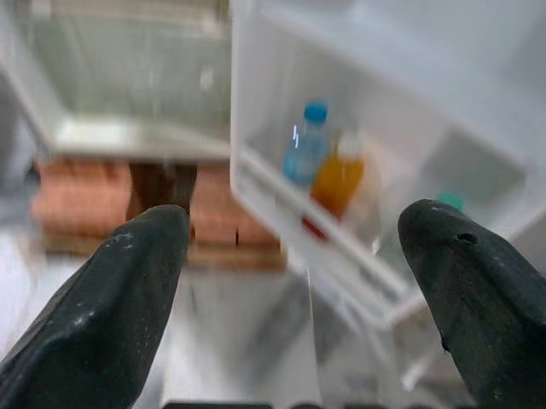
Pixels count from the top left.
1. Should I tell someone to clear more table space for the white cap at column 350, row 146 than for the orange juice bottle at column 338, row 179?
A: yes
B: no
B
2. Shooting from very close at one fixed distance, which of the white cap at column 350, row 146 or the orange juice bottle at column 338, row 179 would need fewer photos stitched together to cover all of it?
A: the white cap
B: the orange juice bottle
A
